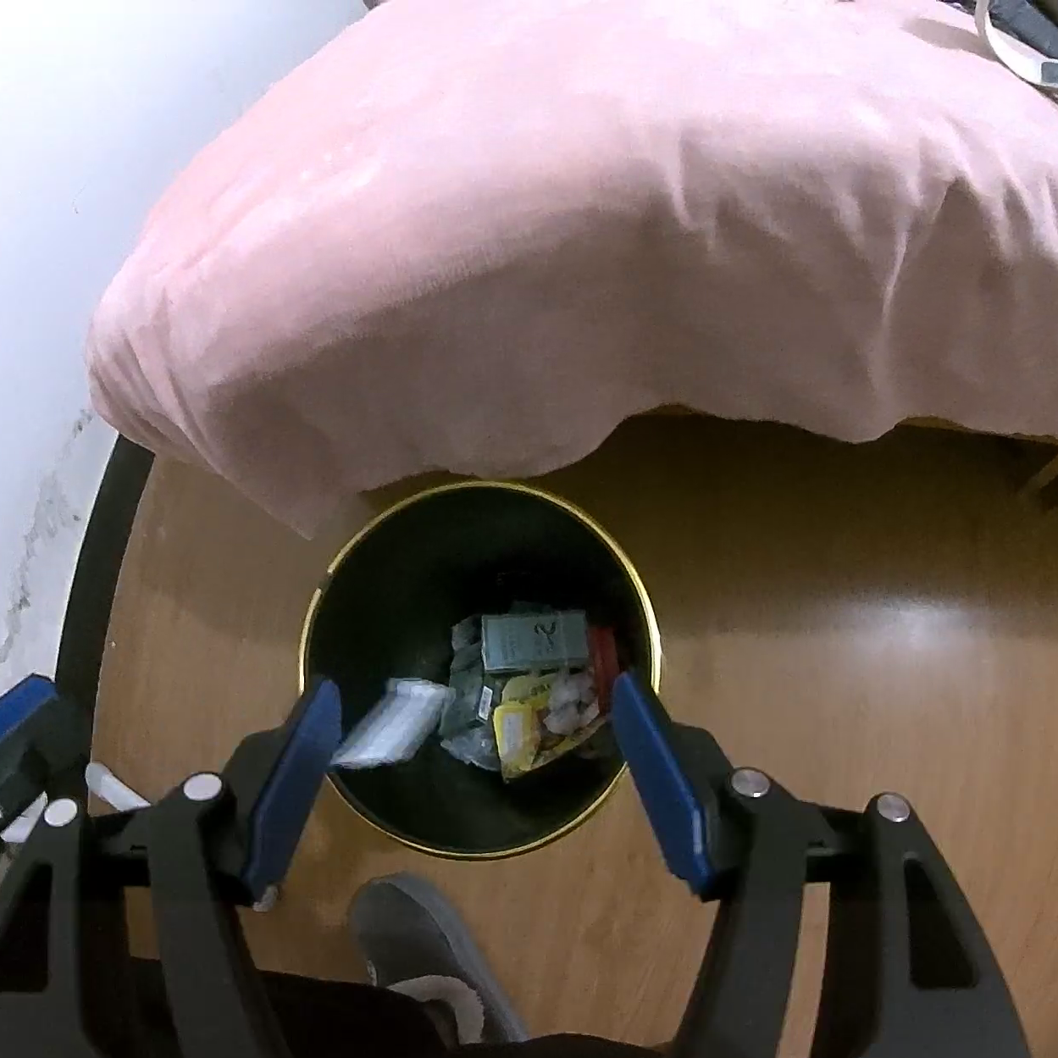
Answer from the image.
Q: Is the grey-green box @ (534, 642) too big across to fit between gripper fingers set to 5 inches? Answer in JSON.
A: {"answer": false}
Q: For the grey-green box @ (534, 642) to reach the grey slipper @ (424, 948), which vertical direction in the image does it need to move? Answer in JSON.
A: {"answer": "down"}
Q: To drag the grey slipper @ (424, 948) across to the yellow packet @ (527, 733), does it go up or down in the image? Answer in JSON.
A: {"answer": "up"}
Q: From the white packet @ (391, 721) to the grey-green box @ (534, 642): what is the 3D move in camera-relative left/right, up/down and forward/back? (in inches) Use signs: + is right and down and forward. Answer in JSON.
A: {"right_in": 4.8, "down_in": -2.0, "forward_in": 3.6}
